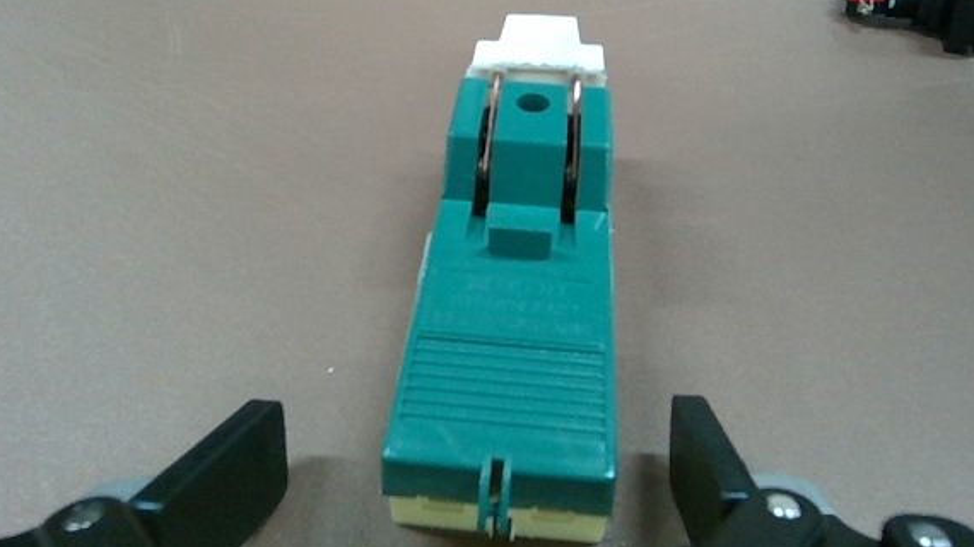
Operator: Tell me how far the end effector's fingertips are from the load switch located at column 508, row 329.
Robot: 4.1 centimeters
